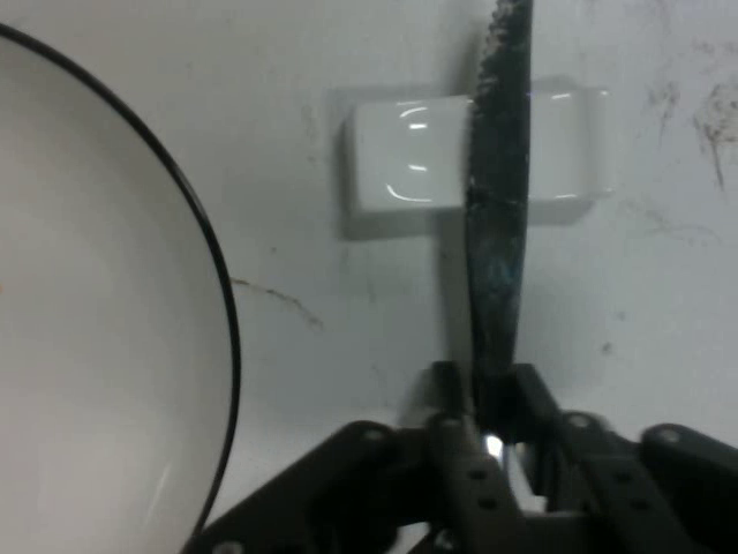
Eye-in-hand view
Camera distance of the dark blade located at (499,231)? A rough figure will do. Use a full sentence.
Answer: Along the camera's viewing axis, the dark blade located at (499,231) is 18 cm out.
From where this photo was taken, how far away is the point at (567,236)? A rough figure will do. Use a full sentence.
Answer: The point at (567,236) lies at roughly 21 cm from the camera.
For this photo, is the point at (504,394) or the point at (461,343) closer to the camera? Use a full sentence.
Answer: Looking at the point at (504,394) and the point at (461,343), the camera sits closer to the point at (504,394).
